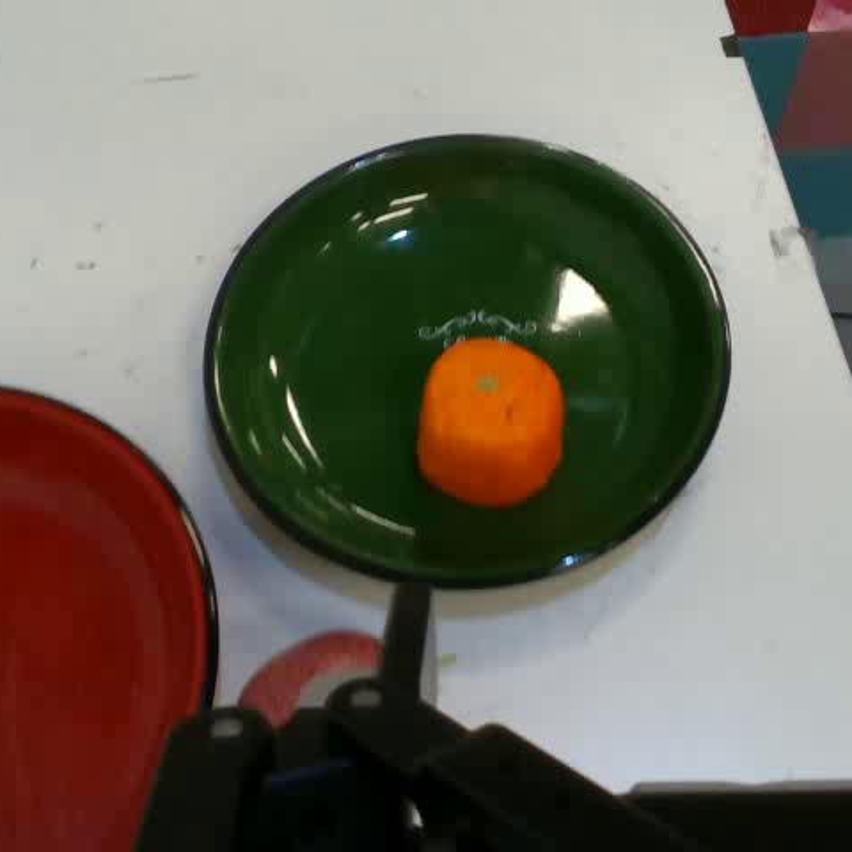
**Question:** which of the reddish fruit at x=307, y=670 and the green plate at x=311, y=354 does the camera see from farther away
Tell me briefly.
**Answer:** The green plate lies farther out.

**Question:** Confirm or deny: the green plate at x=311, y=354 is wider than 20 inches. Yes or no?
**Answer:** No

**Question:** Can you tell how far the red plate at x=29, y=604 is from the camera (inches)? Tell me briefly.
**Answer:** Approximately 17.1 inches.

